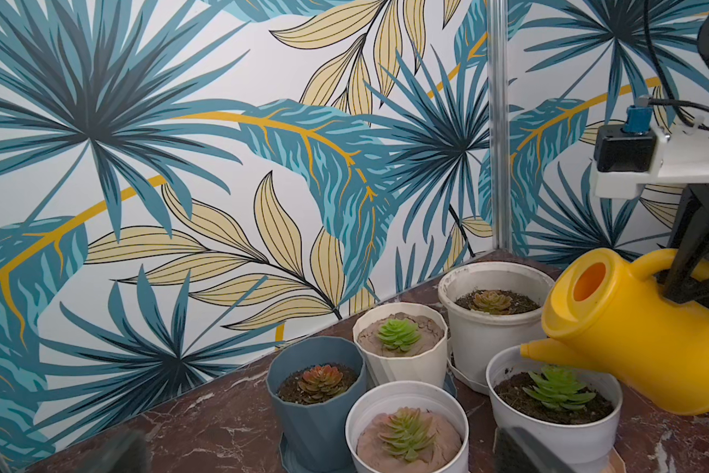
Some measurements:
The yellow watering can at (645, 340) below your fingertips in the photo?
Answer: no
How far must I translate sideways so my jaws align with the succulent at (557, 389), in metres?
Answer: right: 0.264 m
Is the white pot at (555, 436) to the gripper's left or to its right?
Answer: right
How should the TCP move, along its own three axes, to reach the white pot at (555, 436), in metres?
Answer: right: 0.234 m; down: 0.243 m; forward: 0.178 m
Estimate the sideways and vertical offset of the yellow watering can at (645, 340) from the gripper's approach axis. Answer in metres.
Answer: right: 0.276 m; down: 0.126 m
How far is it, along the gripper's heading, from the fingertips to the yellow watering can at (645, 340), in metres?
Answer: ~0.176 m
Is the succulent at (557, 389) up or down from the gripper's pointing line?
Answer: down
